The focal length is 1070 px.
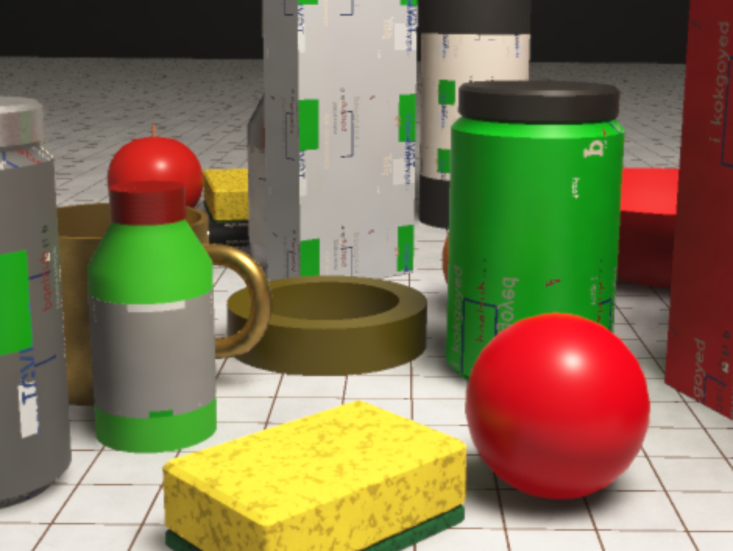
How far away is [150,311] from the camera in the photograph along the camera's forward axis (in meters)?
0.42

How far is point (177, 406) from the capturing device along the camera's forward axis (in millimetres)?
431

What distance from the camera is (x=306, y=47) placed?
0.64m

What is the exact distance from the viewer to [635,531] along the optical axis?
1.206ft

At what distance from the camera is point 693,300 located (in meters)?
0.48

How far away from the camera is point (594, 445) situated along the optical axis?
360 mm

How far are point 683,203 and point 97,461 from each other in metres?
0.28

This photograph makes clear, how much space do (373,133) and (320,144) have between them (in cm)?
4.1

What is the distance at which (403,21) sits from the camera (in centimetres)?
67.6

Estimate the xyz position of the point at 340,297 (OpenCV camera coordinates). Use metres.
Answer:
(-0.014, 0.012, 0.605)

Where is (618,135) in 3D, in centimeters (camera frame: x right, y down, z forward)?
(11.3, -6.3, 47.8)

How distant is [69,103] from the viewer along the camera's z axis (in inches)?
77.04

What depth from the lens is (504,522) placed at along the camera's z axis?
0.38 metres

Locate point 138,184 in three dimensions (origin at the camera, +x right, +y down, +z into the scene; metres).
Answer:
(-0.092, -0.037, 0.435)

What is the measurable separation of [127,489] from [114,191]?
11.4 cm
